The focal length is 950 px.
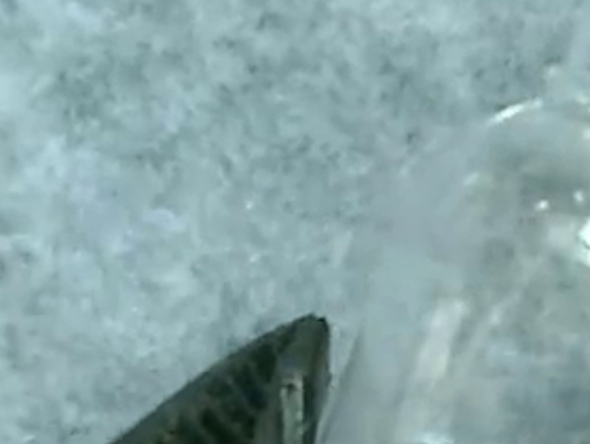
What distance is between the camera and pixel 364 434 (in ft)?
0.400

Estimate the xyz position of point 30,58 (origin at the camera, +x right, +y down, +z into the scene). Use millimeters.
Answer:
(-31, -19, 116)

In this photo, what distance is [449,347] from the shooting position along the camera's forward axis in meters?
0.118

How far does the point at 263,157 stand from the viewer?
0.118 m

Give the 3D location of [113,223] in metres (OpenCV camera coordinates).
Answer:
(-0.022, 0.000, 0.121)

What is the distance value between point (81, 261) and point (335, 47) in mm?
41

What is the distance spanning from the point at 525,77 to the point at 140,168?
48mm

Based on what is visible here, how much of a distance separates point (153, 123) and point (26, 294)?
1.06 inches

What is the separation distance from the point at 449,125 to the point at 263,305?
0.108ft

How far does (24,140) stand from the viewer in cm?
11.9

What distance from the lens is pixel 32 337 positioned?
12.5 centimetres

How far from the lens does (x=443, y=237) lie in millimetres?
116

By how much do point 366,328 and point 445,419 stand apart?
1.5 cm

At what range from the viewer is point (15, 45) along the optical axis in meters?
0.116

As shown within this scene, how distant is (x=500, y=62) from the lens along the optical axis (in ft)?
0.372

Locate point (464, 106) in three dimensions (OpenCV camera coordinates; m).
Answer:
(0.021, -0.014, 0.115)

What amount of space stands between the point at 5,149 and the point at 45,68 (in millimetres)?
11

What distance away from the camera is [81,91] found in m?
0.117
